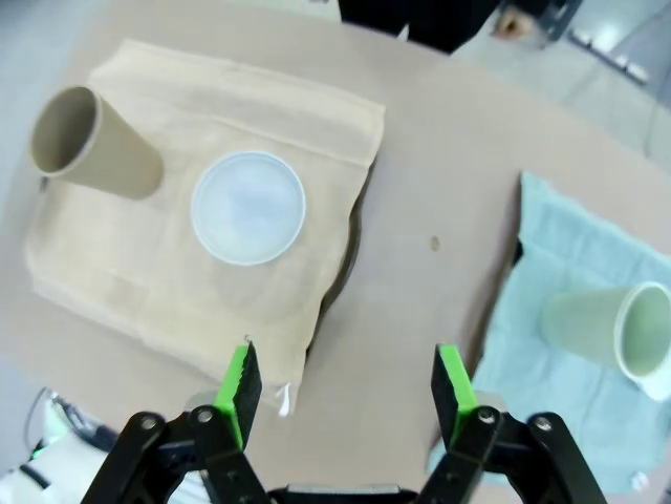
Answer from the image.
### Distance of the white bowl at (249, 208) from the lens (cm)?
It's about 39.9 cm away.

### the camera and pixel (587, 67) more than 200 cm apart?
no

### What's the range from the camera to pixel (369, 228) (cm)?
It's roughly 41.9 cm from the lens.

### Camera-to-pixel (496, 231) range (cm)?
Maybe 41.9 cm.

